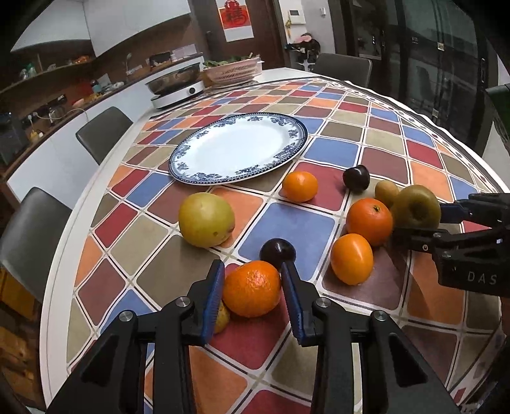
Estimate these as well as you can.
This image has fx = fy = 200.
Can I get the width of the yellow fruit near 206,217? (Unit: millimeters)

About 46 millimeters, judging by the image.

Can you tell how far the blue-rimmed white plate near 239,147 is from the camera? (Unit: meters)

Approximately 0.284 meters.

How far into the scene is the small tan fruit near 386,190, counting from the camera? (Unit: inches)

I'd estimate 6.0 inches.

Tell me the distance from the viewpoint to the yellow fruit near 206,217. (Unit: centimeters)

Roughly 14.7 centimeters from the viewpoint.

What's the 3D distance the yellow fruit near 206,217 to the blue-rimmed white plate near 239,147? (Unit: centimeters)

Around 17.4 centimeters, point to point.

